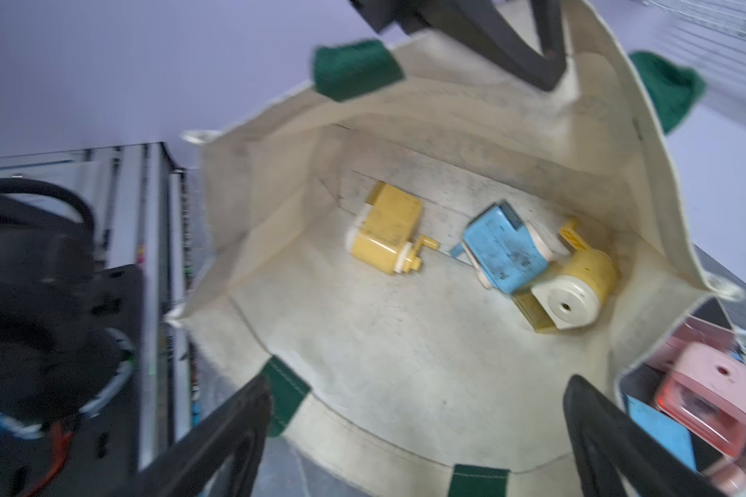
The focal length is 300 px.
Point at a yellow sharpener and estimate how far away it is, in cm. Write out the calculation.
Position in the image: (379, 237)
Edge pixels: (376, 268), (417, 198)
Size in the image = sqrt((417 - 376)^2 + (268 - 198)^2) = 81 px
Real size ≈ 8.9 cm
Depth = focal length * real size / size in the image = 300 * 8.9 / 81 = 33.0 cm
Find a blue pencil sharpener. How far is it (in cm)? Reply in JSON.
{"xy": [504, 248], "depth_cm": 30.6}
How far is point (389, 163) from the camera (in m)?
0.353
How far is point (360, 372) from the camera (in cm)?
25.8
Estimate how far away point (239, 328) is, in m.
0.223
